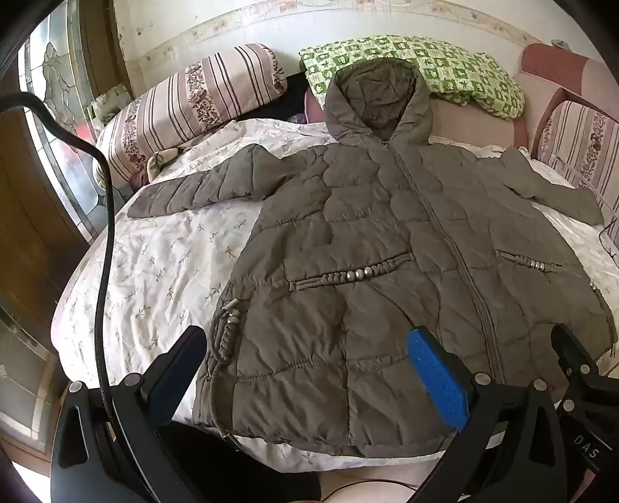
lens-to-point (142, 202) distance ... 46.1 cm
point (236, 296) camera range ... 23.9 cm
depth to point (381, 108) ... 49.6 cm
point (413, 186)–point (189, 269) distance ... 38.3 cm
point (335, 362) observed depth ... 17.2 cm
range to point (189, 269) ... 30.8 cm
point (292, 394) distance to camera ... 15.7 cm
